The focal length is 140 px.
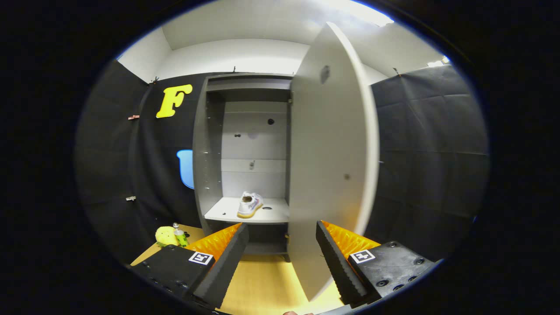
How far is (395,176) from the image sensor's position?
0.676 meters

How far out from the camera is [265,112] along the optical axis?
2.381 ft

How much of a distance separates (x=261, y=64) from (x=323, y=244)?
1.265 metres

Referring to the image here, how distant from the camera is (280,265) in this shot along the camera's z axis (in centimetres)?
50.4

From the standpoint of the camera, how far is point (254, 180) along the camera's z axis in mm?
736

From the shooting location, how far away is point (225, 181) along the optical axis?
2.338 feet

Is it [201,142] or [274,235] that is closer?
[201,142]

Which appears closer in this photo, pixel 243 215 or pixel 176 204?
pixel 243 215

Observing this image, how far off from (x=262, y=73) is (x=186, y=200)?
2.959 feet

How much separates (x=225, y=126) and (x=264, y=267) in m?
0.830

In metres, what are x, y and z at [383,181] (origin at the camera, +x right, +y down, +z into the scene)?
(0.652, 0.136, 0.767)

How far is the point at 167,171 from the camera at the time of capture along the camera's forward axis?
2.309 feet

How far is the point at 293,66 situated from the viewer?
0.925 m

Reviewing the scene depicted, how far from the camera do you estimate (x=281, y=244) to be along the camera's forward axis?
1.775 feet

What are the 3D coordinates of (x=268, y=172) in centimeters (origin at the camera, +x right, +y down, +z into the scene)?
(-7.5, 5.6, 74.5)

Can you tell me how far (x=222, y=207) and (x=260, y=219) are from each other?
0.652 ft
